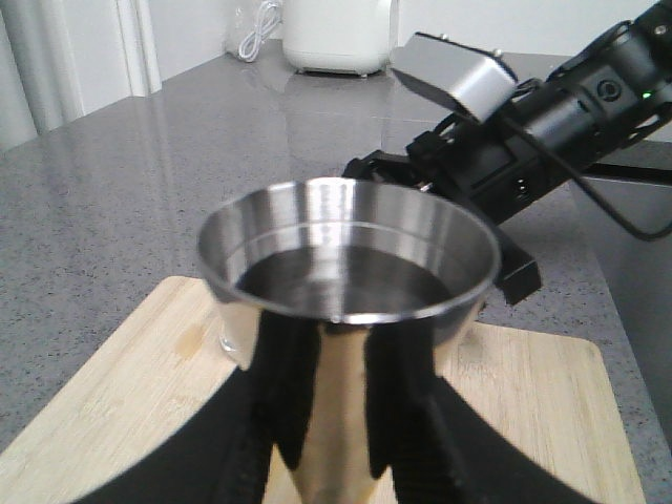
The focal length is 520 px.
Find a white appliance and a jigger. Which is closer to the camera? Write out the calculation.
White appliance: at (330, 36), depth ≈ 91.2 cm
Jigger: at (347, 282), depth ≈ 10.5 cm
Compare the depths: 10.5 < 91.2
Closer: jigger
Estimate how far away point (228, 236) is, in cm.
9.0
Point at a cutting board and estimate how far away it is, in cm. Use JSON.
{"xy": [540, 387], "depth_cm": 27.2}
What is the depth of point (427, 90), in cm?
26.5
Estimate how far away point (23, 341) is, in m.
0.321
